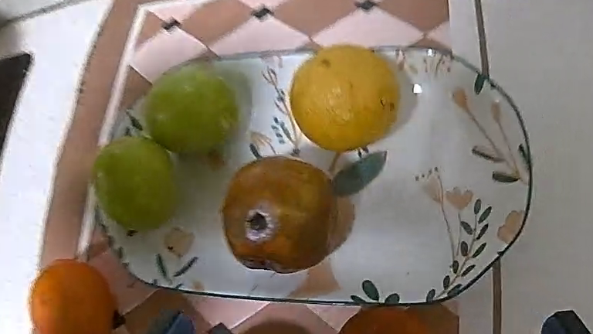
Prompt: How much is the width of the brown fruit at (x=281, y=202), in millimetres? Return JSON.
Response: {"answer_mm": 55}

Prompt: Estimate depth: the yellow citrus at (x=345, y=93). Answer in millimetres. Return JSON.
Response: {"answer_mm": 246}

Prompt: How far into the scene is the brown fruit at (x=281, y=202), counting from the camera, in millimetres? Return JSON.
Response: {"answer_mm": 225}

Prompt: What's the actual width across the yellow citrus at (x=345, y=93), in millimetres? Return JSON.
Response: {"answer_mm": 59}

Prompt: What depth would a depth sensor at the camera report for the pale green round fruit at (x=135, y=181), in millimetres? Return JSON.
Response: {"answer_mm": 258}

